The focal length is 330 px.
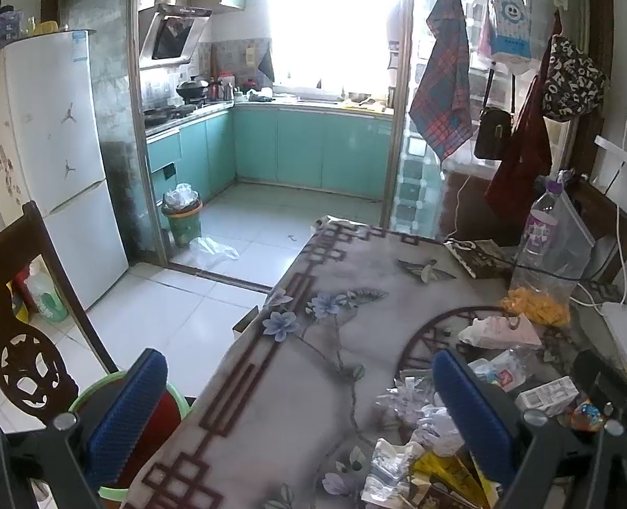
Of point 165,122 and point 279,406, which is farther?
point 165,122

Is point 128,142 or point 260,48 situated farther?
point 260,48

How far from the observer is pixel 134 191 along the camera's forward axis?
163.1 cm

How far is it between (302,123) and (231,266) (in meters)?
1.39

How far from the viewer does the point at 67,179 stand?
3.954 feet

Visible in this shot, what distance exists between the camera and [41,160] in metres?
1.02

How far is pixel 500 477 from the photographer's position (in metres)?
0.06

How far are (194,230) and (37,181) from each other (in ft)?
3.56

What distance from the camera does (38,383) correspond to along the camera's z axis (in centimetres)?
42.1

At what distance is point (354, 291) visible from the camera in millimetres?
593

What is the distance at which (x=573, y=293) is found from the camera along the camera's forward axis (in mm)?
603

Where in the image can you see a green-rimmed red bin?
[148, 436]

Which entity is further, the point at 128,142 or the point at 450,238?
the point at 128,142

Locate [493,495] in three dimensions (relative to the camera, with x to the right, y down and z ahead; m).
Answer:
(0.178, 0.232, 0.213)

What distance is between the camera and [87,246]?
55.94 inches

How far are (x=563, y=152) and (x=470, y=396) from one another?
4.204 feet

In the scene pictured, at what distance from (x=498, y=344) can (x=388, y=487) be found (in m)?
0.30

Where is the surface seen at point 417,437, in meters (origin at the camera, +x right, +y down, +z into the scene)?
(0.116, 0.202, 0.305)
